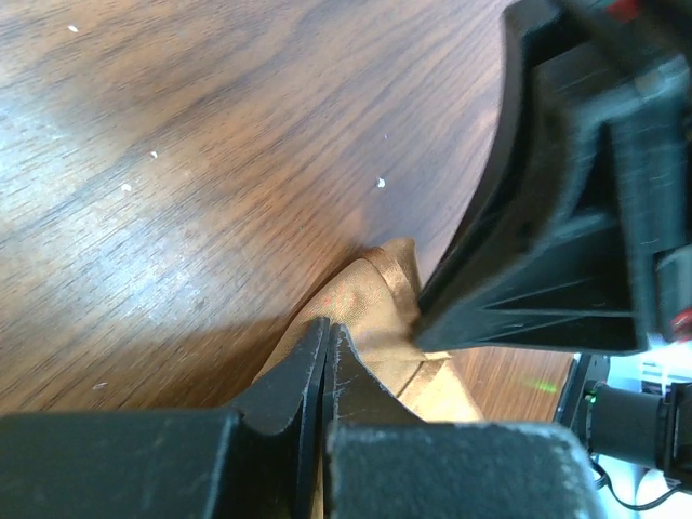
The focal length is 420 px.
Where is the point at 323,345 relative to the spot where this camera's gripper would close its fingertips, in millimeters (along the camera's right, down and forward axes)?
(0, -1, -30)

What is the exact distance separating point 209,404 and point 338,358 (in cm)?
4.8

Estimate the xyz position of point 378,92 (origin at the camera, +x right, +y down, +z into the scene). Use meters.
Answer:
(0.011, -0.074, 0.183)

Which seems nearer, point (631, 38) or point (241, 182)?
point (631, 38)

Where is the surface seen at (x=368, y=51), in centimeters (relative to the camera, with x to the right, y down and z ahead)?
(0.6, -9.0, 17.7)

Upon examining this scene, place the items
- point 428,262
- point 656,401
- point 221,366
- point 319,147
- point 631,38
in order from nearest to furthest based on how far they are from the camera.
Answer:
point 631,38
point 221,366
point 319,147
point 428,262
point 656,401

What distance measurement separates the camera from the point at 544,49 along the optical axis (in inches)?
3.98

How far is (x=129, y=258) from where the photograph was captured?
109 millimetres

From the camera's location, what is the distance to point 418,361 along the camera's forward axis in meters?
0.19

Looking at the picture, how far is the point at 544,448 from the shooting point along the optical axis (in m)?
0.03

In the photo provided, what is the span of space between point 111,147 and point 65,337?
48 mm

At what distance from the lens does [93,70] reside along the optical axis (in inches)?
4.02

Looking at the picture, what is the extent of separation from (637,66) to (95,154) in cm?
11.7

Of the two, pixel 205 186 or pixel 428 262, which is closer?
pixel 205 186

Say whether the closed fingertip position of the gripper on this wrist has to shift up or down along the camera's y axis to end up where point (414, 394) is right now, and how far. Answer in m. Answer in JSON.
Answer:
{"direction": "down", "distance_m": 0.035}

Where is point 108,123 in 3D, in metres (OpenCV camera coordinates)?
(-0.061, -0.035, 0.105)

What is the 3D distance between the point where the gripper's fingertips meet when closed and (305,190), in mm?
51

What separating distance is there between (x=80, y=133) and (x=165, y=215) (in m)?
0.03

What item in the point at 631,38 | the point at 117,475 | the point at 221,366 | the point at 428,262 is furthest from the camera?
the point at 428,262

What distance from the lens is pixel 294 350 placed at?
0.11 meters

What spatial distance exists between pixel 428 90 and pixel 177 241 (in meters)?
0.15

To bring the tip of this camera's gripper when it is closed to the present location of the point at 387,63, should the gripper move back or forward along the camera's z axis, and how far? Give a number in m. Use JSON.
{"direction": "forward", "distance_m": 0.039}

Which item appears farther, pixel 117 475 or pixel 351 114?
pixel 351 114

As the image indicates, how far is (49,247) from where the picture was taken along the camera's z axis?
3.77 inches

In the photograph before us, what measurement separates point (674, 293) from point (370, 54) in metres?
0.14

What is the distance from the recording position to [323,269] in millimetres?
160

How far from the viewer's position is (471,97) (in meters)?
0.25
